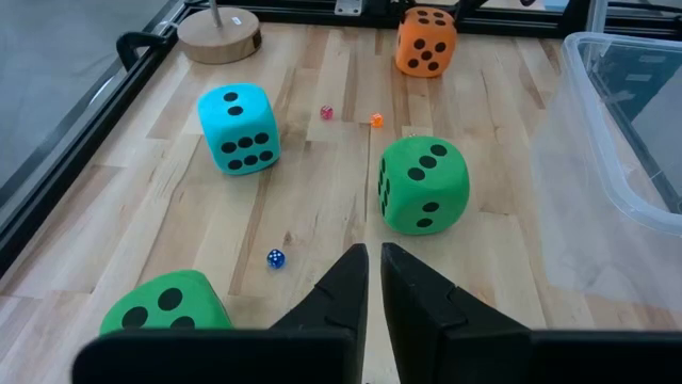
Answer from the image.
Which side of the central green die located at [422, 165] needs a block so the teal die located at [236, 111] can't slide sideways into it, right or left, from the camera's view?
[A] left
[B] right
A

If the image were rotated 180 degrees, which side of the bright green die located at [174, 302] would the orange die located at [427, 32] be on, right or left?
[A] right
[B] left
B

If the two objects were slid sideways until they lined up along the camera's line of sight, which would block the other from view, the bright green die located at [174, 302] or the orange die located at [427, 32]?
[A] the orange die
[B] the bright green die
B

Suppose a leash fixed at the camera lets a toy go as far as the orange die located at [427, 32] at most. Could the toy get to the central green die located at [422, 165]?
[A] yes
[B] no
A

If the teal die located at [236, 111] were slid straight up to the top edge of the photo, would it still be in the left half?
[A] yes
[B] no
A

A curtain is raised over the photo from its bottom edge. Which of the central green die located at [422, 165] or the bright green die located at [174, 302] gets covered first?
[A] the bright green die
[B] the central green die
A

